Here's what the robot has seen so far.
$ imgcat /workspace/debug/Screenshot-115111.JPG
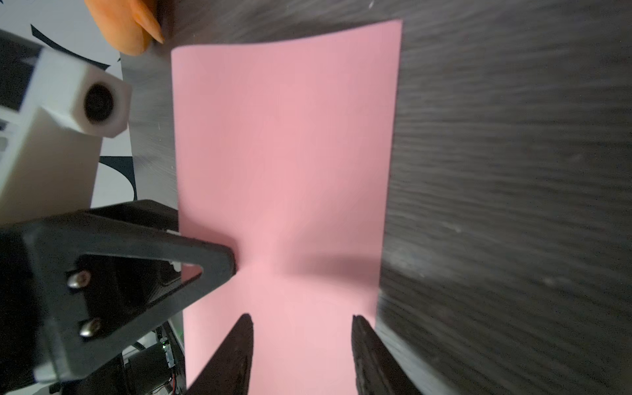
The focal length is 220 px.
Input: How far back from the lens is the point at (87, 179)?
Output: About 115 mm.
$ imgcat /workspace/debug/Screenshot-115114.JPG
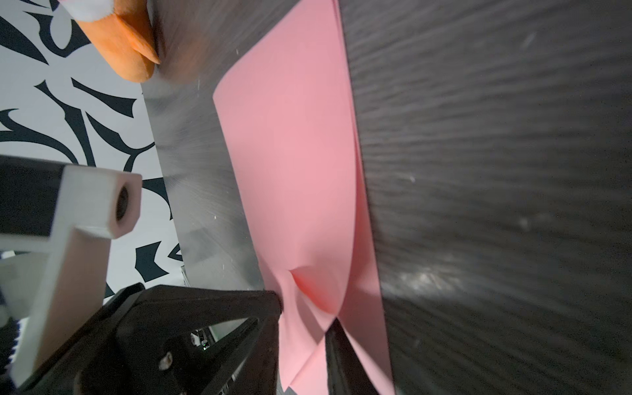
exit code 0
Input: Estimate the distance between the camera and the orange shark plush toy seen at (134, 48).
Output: It's 245 mm away.
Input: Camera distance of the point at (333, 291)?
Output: Roughly 95 mm from the viewpoint.
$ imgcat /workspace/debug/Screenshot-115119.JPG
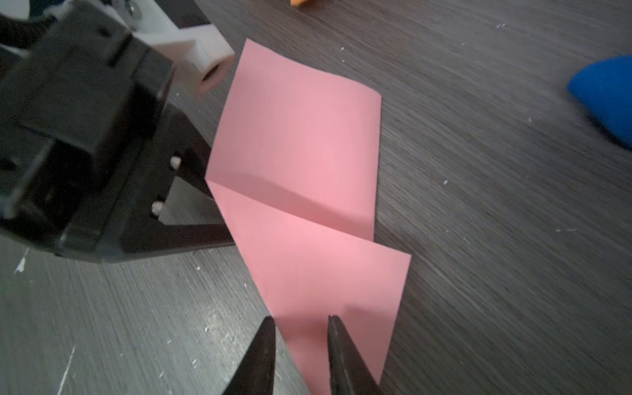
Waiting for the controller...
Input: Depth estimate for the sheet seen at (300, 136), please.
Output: Depth: 156 mm.
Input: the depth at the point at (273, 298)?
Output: Close to 106 mm.
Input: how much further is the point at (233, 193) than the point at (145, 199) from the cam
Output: It's 27 mm farther away.
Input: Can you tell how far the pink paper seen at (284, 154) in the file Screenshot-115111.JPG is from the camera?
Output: Maybe 108 mm.
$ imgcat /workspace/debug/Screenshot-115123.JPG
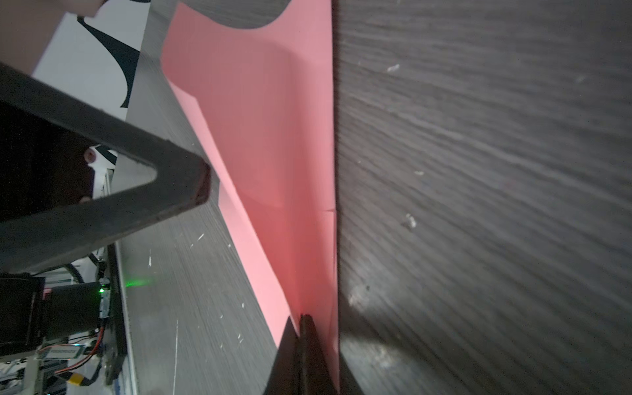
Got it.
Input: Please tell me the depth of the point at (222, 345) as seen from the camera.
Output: It's roughly 138 mm from the lens.
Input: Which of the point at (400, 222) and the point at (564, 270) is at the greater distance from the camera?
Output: The more distant is the point at (400, 222).
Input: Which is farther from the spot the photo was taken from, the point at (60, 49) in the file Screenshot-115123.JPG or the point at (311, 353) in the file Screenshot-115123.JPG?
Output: I'd go with the point at (60, 49) in the file Screenshot-115123.JPG.
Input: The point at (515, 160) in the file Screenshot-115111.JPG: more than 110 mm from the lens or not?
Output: No
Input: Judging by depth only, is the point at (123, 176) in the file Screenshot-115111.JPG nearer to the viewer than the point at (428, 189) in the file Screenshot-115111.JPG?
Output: No
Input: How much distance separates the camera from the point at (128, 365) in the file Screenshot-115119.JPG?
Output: Roughly 139 mm.
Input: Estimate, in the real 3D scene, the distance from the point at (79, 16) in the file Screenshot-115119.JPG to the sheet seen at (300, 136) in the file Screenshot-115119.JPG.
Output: The distance is about 111 mm.
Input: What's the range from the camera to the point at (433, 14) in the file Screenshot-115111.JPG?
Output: I'd estimate 70 mm.
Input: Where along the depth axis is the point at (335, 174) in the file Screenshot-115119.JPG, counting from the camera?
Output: I'd say 144 mm.
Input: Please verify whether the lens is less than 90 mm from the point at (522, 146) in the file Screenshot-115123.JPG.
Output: Yes
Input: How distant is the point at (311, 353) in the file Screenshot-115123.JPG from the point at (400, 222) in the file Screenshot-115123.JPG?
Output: Roughly 49 mm in a straight line.
